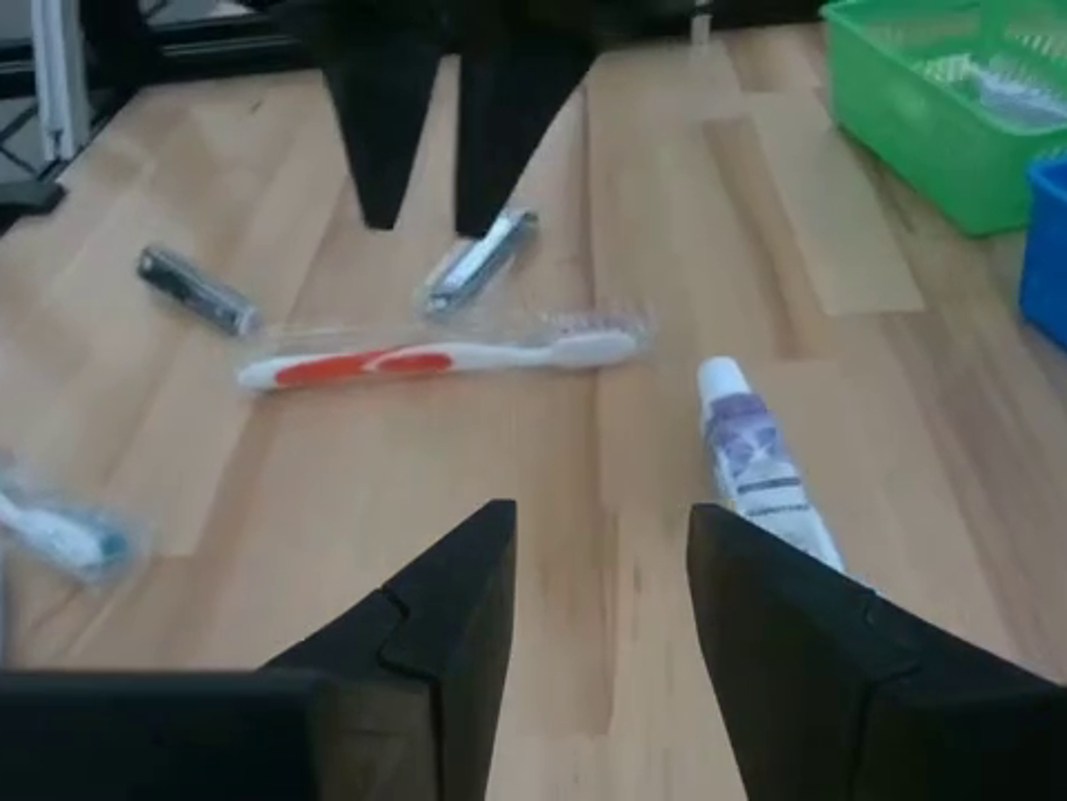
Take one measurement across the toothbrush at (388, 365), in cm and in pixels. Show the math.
Real size ≈ 16.0 cm
Edges: (238, 379), (641, 343)
Size in the image = sqrt((641 - 238)^2 + (379 - 343)^2) = 405 px
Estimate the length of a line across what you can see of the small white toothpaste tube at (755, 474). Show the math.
Real size ≈ 2.4 cm
Edges: (721, 492), (791, 457)
Size in the image = sqrt((791 - 721)^2 + (492 - 457)^2) = 78 px
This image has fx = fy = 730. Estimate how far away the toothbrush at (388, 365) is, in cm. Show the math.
Distance from the camera = focal length * real size / size in the image = 730 * 16.0 / 405 = 28.8 cm
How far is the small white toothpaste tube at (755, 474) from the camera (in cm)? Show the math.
Distance from the camera = focal length * real size / size in the image = 730 * 2.4 / 78 = 22.5 cm
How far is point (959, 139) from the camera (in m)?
0.301
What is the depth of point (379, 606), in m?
0.070
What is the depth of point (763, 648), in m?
0.078
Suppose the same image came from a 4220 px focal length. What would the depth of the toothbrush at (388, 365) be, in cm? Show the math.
Distance from the camera = focal length * real size / size in the image = 4220 * 16.0 / 405 = 166.7 cm
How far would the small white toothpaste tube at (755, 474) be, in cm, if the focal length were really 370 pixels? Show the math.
Distance from the camera = focal length * real size / size in the image = 370 * 2.4 / 78 = 11.4 cm
